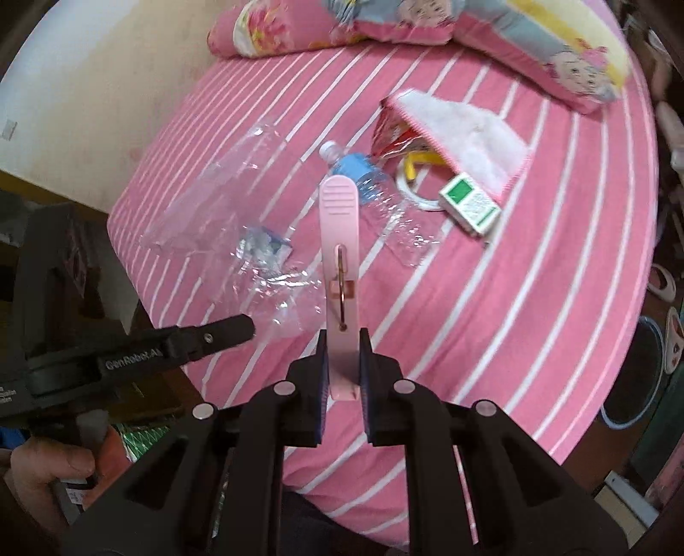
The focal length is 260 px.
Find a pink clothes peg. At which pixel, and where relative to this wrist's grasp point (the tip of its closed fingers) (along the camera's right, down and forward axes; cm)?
[340,240], offset (-0.2, -5.0, -2.7)

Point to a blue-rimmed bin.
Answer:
(637, 377)

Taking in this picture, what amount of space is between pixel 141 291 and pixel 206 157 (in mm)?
384

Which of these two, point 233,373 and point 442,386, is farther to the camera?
point 233,373

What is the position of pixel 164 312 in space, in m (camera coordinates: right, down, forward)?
(-0.395, 0.081, 0.485)

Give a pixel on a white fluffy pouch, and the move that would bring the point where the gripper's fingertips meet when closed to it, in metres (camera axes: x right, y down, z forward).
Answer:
(466, 133), offset (0.150, -0.210, 0.134)

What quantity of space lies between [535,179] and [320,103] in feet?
1.31

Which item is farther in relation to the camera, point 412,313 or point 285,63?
point 285,63

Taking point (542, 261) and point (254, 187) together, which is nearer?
point (542, 261)

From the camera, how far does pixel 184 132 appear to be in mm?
622

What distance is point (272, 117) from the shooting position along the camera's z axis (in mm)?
470

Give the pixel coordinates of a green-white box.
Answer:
(470,201)

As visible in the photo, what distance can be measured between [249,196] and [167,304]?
0.30 meters

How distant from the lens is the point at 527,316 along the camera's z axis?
0.26 metres

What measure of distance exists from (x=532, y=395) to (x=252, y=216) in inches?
19.51

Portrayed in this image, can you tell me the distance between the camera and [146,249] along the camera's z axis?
1.850 feet

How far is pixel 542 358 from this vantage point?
240mm

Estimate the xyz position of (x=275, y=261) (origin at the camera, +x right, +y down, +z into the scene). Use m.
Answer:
(-0.099, -0.020, 0.383)

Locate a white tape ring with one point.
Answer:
[411, 188]

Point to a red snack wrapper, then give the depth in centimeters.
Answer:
(393, 137), 29.5 centimeters

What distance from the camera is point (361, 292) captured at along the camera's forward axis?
13.25 inches

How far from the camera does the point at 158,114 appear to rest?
0.89 m

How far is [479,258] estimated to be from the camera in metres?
0.29
